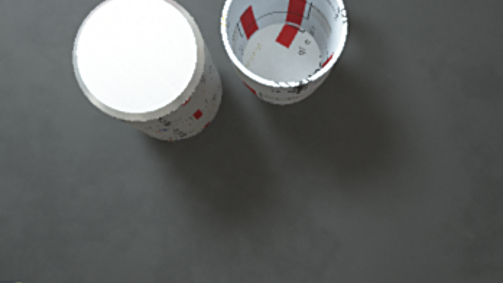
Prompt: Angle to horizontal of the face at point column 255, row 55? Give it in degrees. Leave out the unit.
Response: 0

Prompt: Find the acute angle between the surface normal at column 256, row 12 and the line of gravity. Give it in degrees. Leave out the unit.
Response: 86

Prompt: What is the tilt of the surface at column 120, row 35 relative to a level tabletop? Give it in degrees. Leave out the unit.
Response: 0

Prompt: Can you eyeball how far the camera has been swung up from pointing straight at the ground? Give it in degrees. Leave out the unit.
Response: 7

